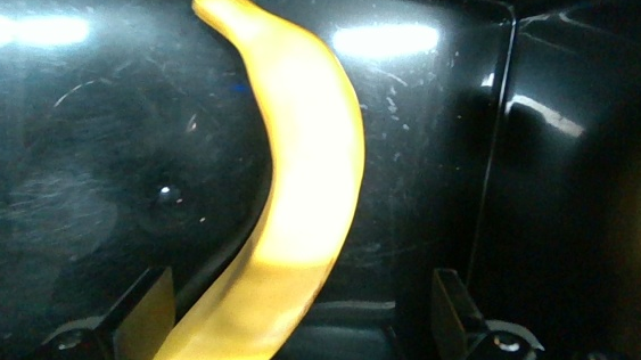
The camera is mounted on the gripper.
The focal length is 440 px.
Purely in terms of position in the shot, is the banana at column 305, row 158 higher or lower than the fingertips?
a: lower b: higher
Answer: b
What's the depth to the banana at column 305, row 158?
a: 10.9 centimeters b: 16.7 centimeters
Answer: b
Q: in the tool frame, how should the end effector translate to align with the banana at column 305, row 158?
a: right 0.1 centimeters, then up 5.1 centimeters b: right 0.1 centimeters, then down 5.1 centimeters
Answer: a
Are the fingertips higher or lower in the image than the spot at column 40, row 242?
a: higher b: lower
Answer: b
